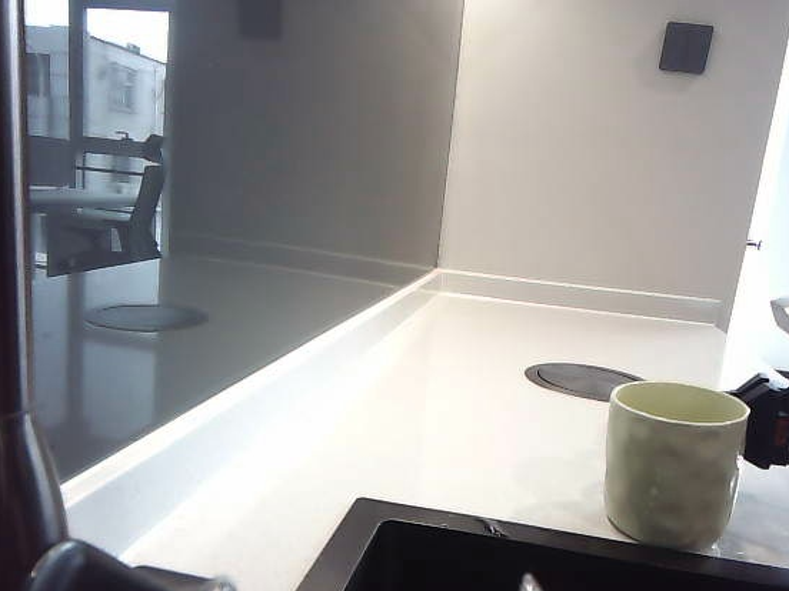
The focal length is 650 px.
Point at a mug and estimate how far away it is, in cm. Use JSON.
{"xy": [675, 434], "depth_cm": 41.9}
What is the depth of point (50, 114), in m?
0.308
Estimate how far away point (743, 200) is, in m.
1.265
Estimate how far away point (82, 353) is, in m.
0.354
